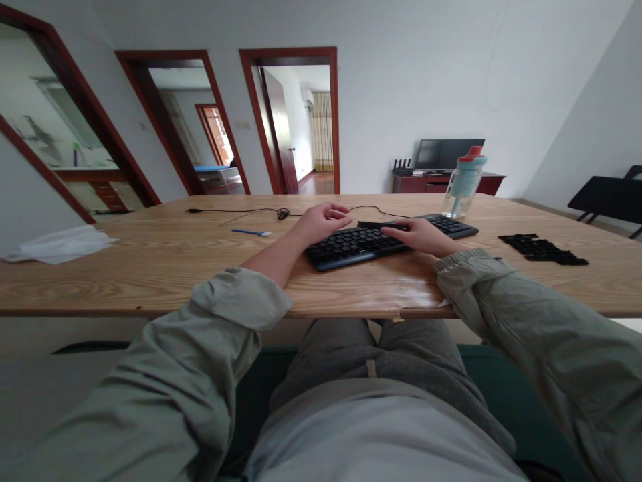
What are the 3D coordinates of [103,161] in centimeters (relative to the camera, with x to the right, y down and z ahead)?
(-242.6, -118.8, 256.6)

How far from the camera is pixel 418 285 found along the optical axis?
1.043 feet

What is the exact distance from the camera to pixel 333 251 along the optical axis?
403mm

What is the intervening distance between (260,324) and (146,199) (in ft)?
10.325

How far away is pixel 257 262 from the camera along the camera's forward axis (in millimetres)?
310

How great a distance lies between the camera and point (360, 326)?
61.1cm

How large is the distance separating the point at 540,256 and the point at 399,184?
2.155 metres

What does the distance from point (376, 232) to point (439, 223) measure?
18.2cm

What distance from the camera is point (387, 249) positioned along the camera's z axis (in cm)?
41.7

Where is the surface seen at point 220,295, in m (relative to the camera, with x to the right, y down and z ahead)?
(-0.105, 0.075, 0.233)

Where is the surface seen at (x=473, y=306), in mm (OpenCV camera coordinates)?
(196, 110, 248)

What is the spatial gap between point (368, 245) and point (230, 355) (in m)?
0.308

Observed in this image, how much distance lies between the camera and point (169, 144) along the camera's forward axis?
8.430 ft

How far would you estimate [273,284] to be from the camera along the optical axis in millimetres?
261

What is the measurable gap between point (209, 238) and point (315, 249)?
11.30 inches

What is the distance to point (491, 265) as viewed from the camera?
250 mm

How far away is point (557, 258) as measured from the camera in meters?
0.351
